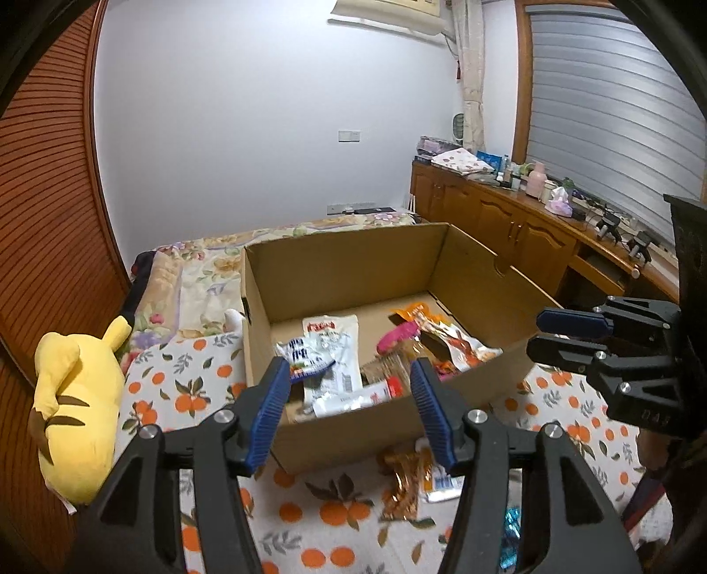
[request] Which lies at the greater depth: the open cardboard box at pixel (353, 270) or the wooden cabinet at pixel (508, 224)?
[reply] wooden cabinet
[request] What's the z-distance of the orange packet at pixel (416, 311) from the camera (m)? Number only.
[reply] 0.39
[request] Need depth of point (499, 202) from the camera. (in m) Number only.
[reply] 1.39
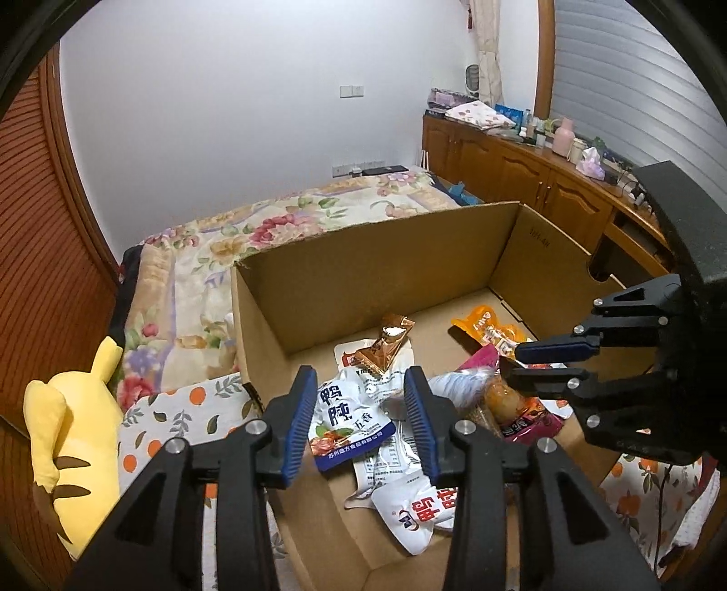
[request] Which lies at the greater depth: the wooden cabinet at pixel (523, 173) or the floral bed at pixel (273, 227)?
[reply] wooden cabinet
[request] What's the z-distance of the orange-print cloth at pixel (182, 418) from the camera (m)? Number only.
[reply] 0.22
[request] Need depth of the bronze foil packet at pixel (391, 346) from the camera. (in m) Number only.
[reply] 0.26
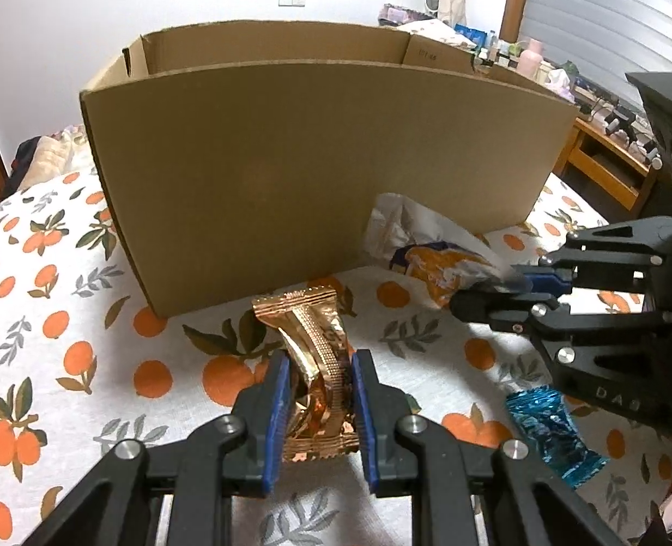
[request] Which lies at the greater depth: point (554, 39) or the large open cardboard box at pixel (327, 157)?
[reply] point (554, 39)
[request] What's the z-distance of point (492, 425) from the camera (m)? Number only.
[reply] 0.14
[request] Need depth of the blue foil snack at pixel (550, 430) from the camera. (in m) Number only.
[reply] 0.13
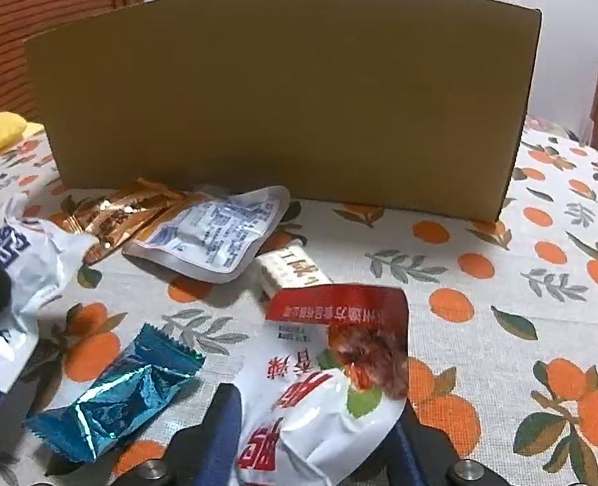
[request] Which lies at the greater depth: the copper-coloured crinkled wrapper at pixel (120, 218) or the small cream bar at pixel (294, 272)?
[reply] copper-coloured crinkled wrapper
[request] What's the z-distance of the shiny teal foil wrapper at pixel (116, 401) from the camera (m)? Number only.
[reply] 0.11
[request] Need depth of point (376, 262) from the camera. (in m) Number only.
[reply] 0.18
